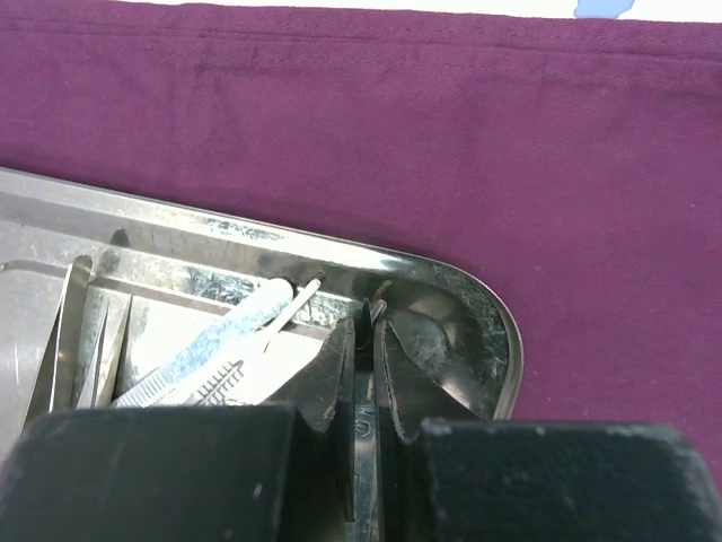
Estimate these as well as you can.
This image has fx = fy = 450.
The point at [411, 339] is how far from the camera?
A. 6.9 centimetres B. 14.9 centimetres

B. 14.9 centimetres

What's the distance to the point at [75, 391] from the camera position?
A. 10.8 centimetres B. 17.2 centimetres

B. 17.2 centimetres

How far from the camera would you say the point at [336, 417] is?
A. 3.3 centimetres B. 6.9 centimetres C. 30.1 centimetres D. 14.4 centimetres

B. 6.9 centimetres

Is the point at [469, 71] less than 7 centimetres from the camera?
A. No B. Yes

A. No

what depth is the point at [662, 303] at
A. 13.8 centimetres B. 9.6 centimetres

A. 13.8 centimetres

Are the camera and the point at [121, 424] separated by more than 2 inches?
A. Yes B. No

B. No

